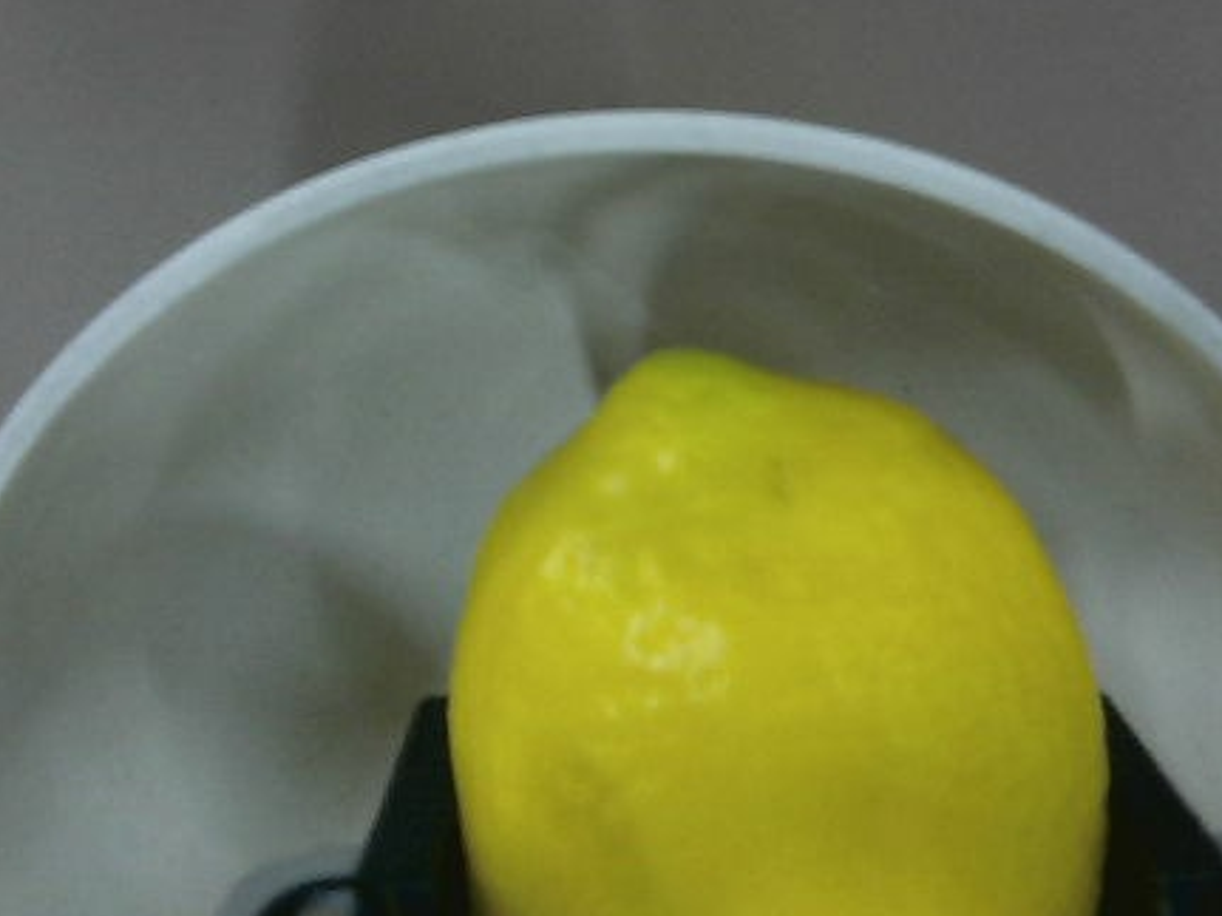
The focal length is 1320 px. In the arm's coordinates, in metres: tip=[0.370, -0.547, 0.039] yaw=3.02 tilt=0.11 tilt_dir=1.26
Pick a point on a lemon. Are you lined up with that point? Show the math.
Lemon: pixel (781, 676)
Where the gripper would land: (746, 589)
Gap right in the image ≈ 0.001 m
Gap up in the image ≈ 0.028 m (measured in the arm's xy plane; from this camera angle, the point appears below the landing spot)
Image right, in the arm's axes = (cos(yaw), sin(yaw)) = (cos(3.02), sin(3.02)) = (-0.993, 0.121)
Image up, in the arm's axes = (-sin(yaw), cos(yaw)) = (-0.121, -0.993)
Move = gap right × image right + gap up × image up = 0.001 × (-0.993, 0.121) + 0.028 × (-0.121, -0.993) = (-0.004, -0.028) m
Goal = tip + move = (0.370, -0.547) + (-0.004, -0.028) = (0.366, -0.575) m
Length of the move = √((-0.004)² + (-0.028)²) = 0.028 m
Lined up (within 0.02 m)? 0.028 ≥ 0.02, so no
